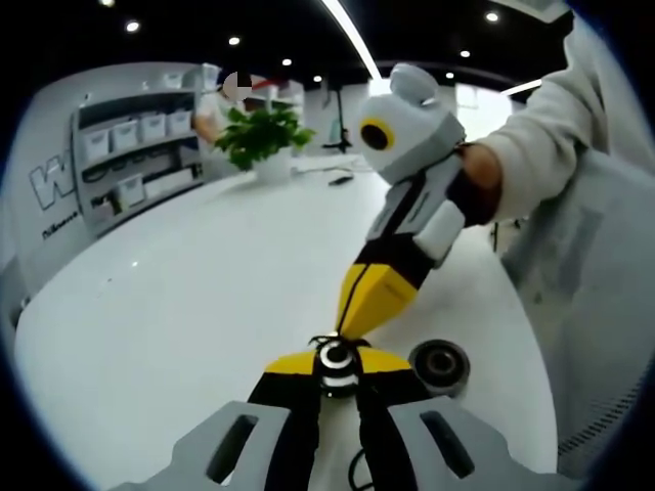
estimated 3D distance, the point at (350, 203) to the small metal wheel at (338, 357): 368 mm
estimated depth of the point at (298, 214): 410 mm
deeper of the point at (350, 203) and the small metal wheel at (338, 357): the point at (350, 203)
the point at (232, 216) z distance from camera: 442 mm
depth to the point at (470, 133): 3756 mm
range to the point at (505, 157): 127 mm
nearest to cam (the point at (321, 211)|the point at (201, 265)): the point at (201, 265)
